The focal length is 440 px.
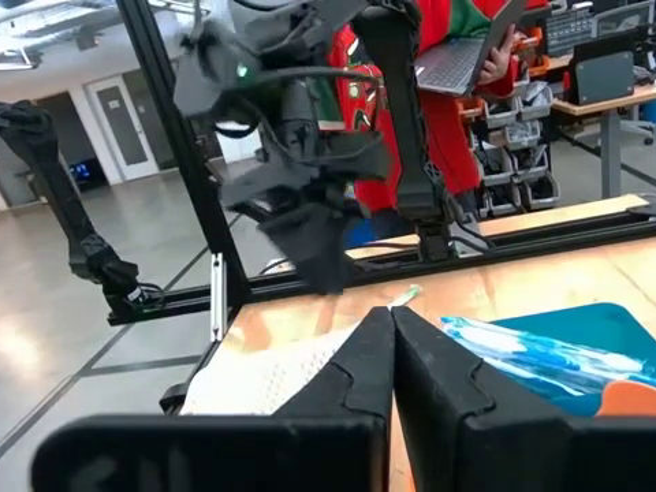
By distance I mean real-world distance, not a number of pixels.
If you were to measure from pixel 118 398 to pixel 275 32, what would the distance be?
2223 millimetres

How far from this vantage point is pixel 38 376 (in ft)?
8.365

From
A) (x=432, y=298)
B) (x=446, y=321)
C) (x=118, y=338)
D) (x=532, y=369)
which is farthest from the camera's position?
(x=118, y=338)

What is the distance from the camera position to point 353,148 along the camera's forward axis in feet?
1.232

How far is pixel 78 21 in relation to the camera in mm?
4912

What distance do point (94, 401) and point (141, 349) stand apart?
405mm

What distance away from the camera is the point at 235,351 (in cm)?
68.6

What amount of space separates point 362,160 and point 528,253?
1.520 ft

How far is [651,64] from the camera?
222.7cm

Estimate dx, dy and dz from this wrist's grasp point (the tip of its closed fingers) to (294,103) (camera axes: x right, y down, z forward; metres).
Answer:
(-0.043, -0.142, 0.277)

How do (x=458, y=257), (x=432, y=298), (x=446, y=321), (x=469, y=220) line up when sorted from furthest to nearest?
1. (x=469, y=220)
2. (x=458, y=257)
3. (x=432, y=298)
4. (x=446, y=321)

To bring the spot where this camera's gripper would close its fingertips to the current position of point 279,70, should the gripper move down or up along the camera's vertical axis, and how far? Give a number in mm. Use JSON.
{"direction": "up", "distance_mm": 164}

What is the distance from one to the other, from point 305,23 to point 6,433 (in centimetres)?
251.0

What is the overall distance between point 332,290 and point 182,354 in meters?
2.211

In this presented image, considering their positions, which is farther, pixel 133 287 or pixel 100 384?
pixel 100 384

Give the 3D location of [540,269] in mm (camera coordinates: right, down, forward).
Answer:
(326, 37, 671)

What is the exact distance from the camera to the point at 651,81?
2.107 meters

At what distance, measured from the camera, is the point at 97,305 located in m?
3.308

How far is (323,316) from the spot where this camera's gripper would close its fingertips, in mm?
609

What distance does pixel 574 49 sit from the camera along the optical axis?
2043mm

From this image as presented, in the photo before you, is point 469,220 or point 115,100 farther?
point 115,100

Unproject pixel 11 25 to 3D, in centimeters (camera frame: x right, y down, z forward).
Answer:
(-337.3, -235.6, 485.7)

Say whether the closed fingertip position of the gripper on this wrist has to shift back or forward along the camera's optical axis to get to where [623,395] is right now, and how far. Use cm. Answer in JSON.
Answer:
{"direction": "forward", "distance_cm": 22.0}

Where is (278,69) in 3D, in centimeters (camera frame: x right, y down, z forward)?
(-4.1, -14.7, 37.2)

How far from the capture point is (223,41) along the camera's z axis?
33.7cm

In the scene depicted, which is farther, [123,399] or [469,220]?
[123,399]

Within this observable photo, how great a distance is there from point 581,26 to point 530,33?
8.482 ft
